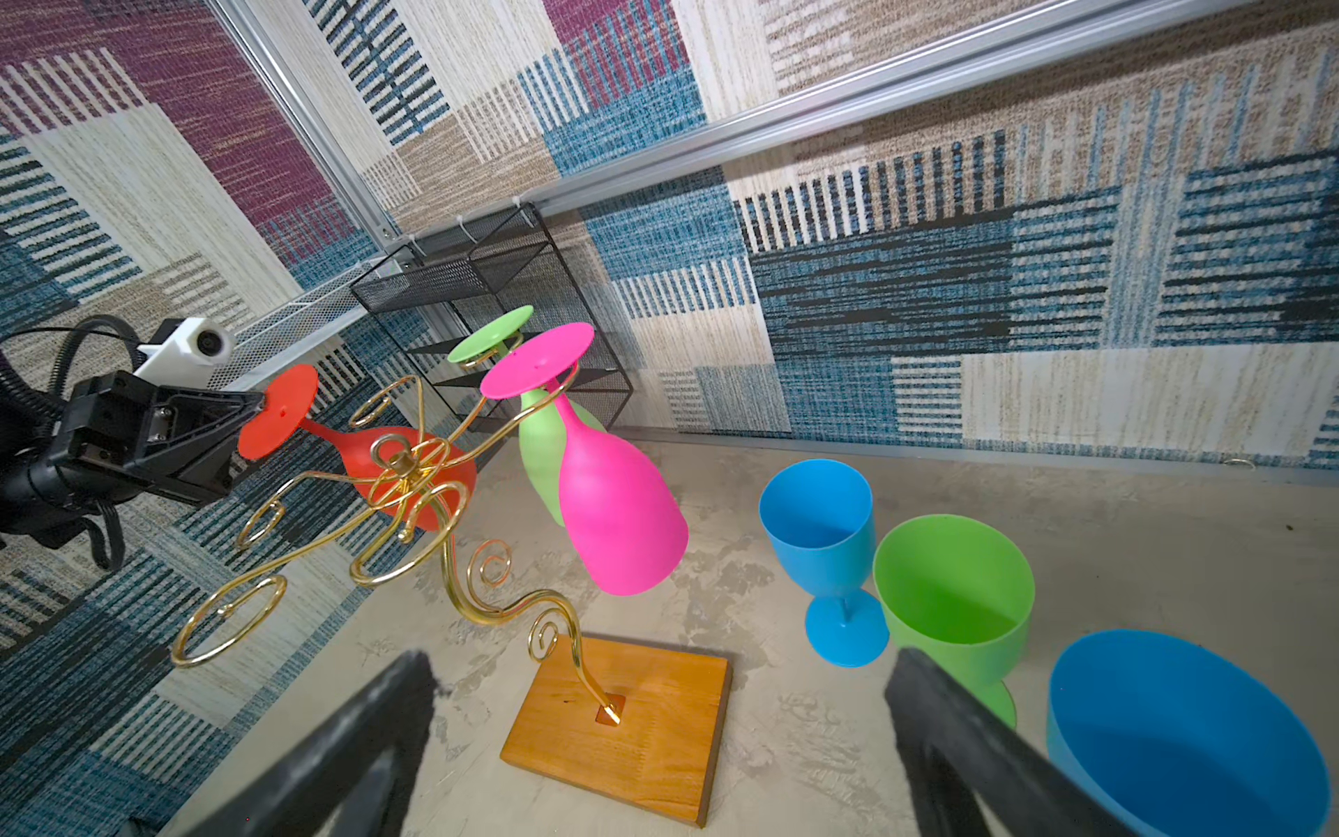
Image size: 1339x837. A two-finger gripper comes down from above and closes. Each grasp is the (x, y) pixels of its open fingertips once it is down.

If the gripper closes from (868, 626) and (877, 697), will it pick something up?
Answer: No

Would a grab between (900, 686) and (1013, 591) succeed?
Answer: No

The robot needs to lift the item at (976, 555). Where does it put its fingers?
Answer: [[874, 610], [1039, 632]]

